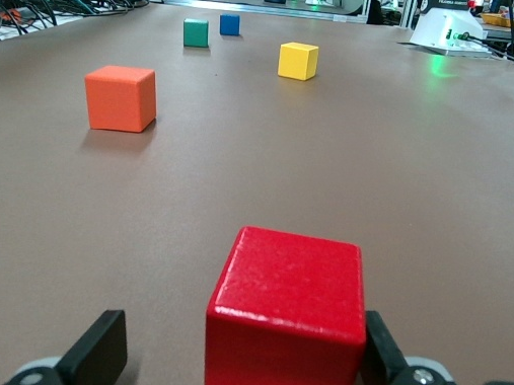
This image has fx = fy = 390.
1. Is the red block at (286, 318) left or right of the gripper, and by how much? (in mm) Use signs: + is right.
16
